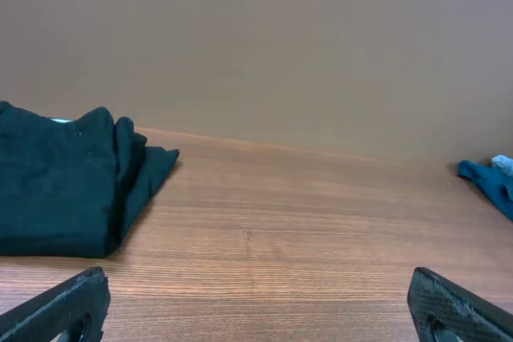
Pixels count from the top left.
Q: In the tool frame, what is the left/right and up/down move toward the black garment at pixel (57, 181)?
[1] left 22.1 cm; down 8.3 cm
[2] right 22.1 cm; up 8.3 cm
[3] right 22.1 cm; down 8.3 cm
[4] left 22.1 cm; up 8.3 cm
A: [1] left 22.1 cm; down 8.3 cm
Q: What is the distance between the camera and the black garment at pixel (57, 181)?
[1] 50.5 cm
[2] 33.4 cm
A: [2] 33.4 cm
